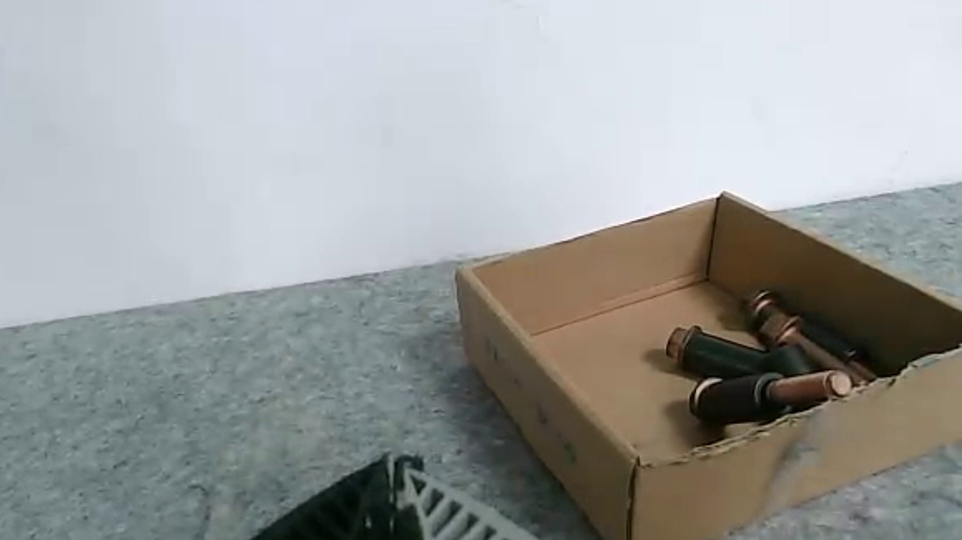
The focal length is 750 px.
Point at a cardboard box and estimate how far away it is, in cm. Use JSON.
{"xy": [564, 404], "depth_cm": 26.1}
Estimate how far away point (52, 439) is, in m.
0.366
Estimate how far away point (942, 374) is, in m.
0.258
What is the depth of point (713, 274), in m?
0.396
